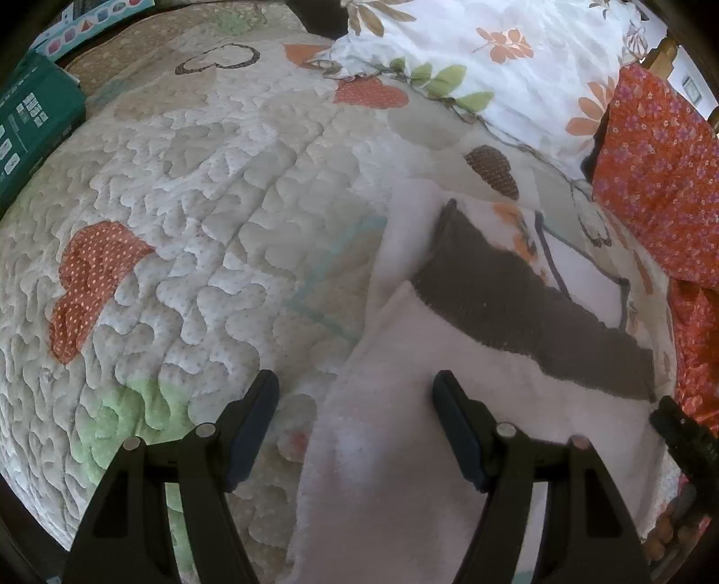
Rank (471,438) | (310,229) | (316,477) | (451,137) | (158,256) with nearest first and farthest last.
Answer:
1. (471,438)
2. (316,477)
3. (158,256)
4. (310,229)
5. (451,137)

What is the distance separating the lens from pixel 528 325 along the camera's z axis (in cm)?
15.4

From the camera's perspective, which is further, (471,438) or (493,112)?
(493,112)

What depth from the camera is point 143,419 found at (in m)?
0.092

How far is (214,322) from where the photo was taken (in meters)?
0.124

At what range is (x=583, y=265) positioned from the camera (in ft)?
0.717

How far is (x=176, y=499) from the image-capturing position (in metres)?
0.082

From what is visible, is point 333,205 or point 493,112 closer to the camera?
point 333,205

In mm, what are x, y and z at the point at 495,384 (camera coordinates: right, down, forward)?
(73, 44, 126)

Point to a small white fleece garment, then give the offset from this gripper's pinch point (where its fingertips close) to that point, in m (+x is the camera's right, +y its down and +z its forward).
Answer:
[405, 449], offset (0.020, 0.026, -0.030)

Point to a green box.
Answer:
[32,135]

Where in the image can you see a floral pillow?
(517, 68)

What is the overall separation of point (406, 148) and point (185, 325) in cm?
22.1

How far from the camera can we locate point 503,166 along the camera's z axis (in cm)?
25.1

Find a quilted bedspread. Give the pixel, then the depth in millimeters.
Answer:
(202,225), 139 millimeters

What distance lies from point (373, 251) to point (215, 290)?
96 millimetres

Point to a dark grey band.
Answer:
(517, 306)

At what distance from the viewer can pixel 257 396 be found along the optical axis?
91mm

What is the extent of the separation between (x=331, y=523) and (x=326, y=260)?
0.441ft

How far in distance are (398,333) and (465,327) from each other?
41mm

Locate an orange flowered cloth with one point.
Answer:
(661, 180)

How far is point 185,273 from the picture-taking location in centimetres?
12.6

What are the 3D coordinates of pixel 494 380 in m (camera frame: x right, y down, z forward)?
(0.072, 0.042, 0.128)
